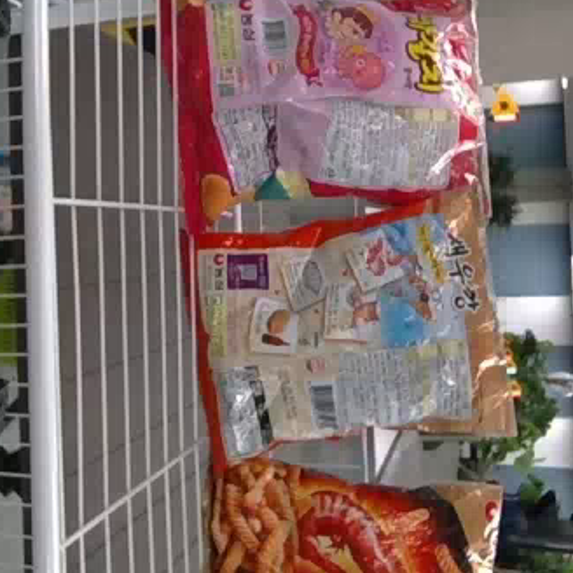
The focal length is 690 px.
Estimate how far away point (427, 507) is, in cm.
46.4
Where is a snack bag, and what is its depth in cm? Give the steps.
Position in the image: (311, 549)
Opposite edges: (211, 544), (493, 555)
Span in pixels = √((493 - 211)² + (555 - 544)²) = 282 px
Physical span ≈ 19.5 cm
Depth = focal length × physical span / span in pixels = 690 × 19.5 / 282 = 47.7 cm
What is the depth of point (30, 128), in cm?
31.1
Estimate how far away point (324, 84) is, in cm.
44.7
